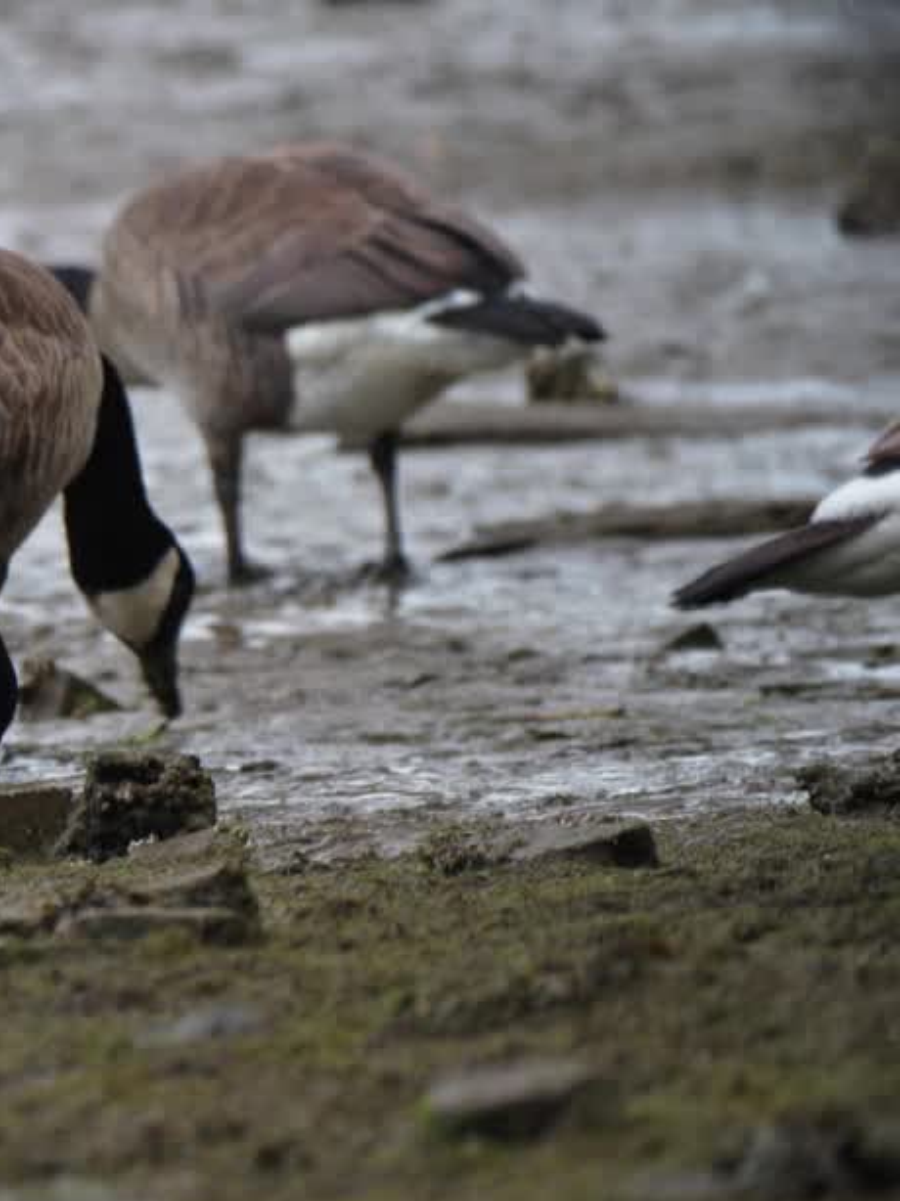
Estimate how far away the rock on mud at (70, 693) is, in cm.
1728.1
